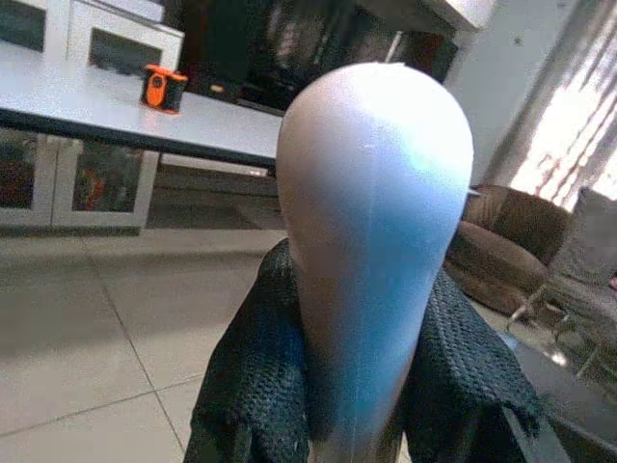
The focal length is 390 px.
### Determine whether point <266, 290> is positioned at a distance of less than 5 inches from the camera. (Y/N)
Y

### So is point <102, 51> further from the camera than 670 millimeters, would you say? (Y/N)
Y

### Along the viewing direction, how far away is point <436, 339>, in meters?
The depth is 0.062 meters.

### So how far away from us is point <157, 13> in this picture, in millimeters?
Close to 1171 millimeters.

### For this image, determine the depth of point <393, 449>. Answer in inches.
That's 2.9 inches.

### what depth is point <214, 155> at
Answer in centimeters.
66.3 centimeters or so.

